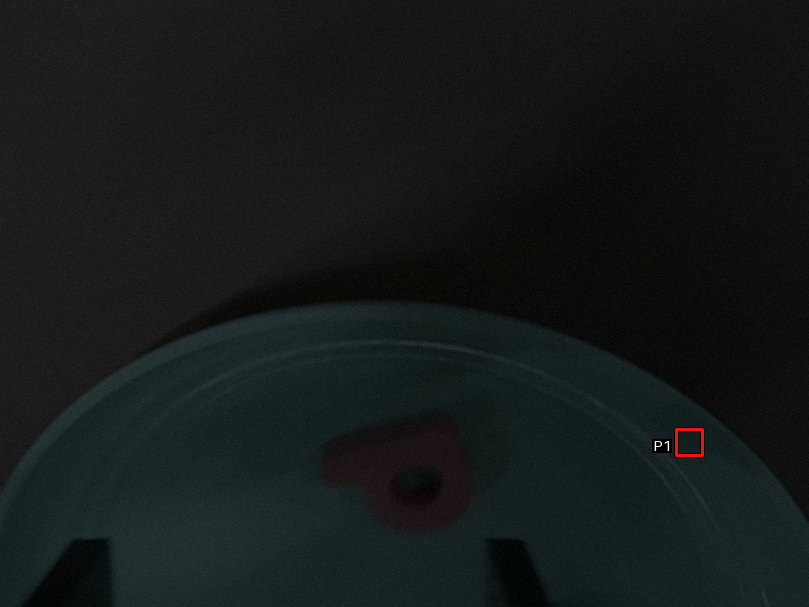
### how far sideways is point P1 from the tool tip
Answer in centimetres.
Right: 7.9 cm.

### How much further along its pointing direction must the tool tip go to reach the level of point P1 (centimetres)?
0.6 cm.

